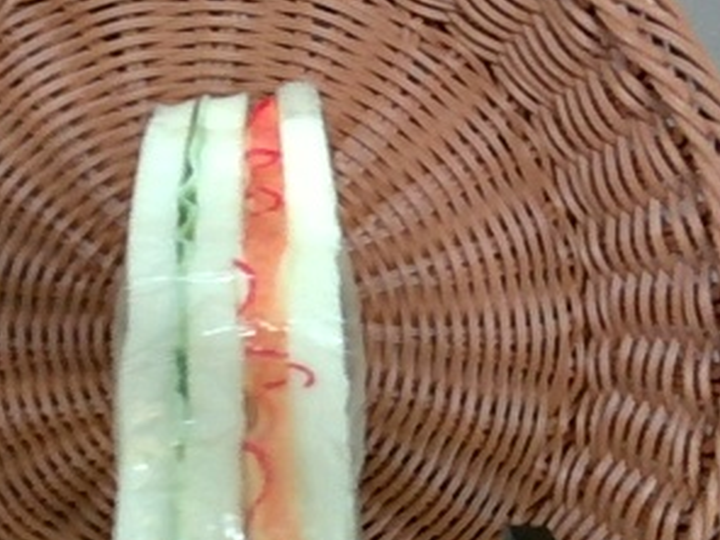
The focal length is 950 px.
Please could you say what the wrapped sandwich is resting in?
In a woven basket
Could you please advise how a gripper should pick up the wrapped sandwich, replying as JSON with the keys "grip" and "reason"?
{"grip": "gentle, with light pressure on both sides", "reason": "the bread is soft and could be squashed"}
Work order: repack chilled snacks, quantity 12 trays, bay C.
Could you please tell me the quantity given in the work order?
The quantity given is 12 trays.
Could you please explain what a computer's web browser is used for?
A web browser is used to open and view websites.
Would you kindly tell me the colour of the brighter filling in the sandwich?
The brighter filling is orange-red.
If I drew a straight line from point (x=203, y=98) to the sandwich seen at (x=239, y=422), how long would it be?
97 millimetres
